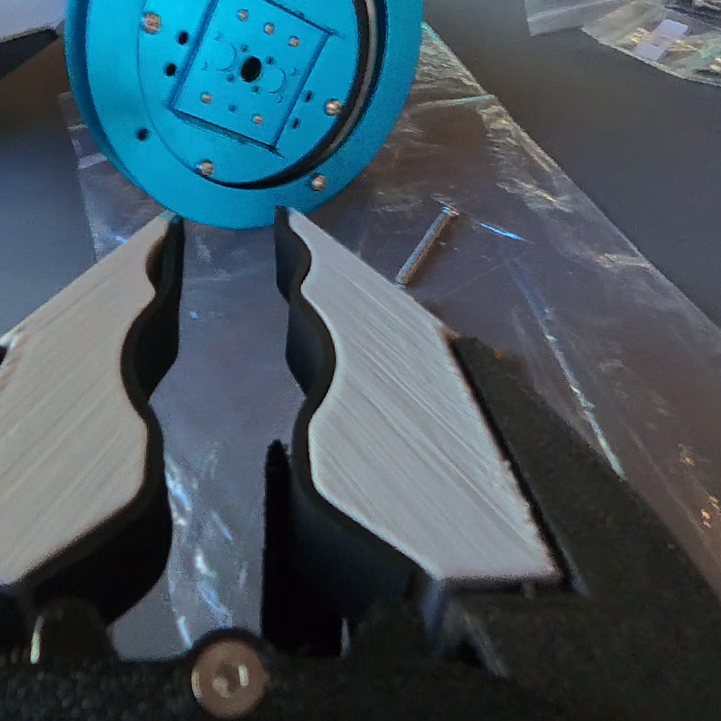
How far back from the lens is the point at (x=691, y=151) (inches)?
9.7 inches
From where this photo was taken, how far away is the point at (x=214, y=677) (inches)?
2.2 inches
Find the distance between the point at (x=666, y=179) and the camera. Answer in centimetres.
24.1 centimetres
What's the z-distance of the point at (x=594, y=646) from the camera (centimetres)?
6.7 centimetres
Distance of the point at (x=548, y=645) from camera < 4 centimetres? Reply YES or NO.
NO
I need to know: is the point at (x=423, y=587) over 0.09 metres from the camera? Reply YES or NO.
NO
